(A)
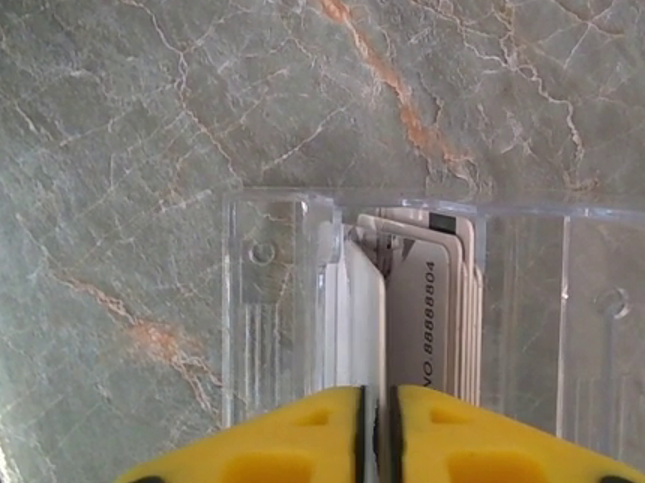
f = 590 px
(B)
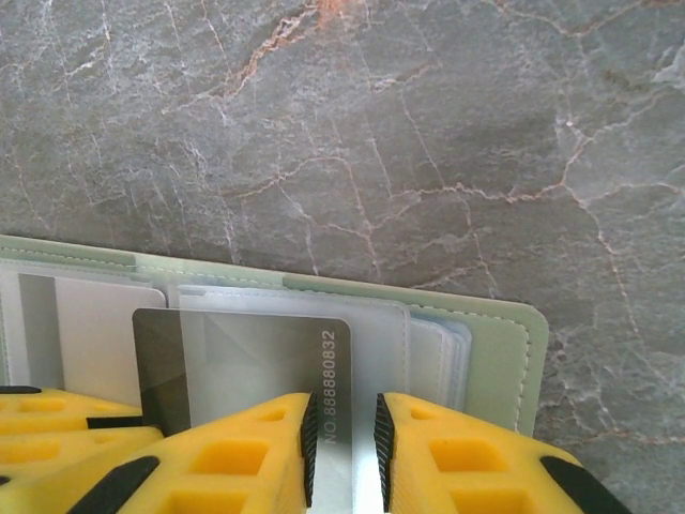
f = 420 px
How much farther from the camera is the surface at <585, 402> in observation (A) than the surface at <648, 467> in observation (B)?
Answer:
10.3 cm.
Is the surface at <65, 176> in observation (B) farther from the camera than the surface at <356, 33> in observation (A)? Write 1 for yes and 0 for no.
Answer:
0
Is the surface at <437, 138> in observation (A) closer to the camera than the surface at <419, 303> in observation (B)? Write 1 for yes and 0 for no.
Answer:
0
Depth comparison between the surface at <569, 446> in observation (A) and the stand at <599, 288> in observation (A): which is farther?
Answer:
The stand at <599, 288> in observation (A).
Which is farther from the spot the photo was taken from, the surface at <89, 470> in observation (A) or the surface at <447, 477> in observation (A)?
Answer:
The surface at <89, 470> in observation (A).
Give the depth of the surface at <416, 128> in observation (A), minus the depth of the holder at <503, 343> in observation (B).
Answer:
8.9 cm.
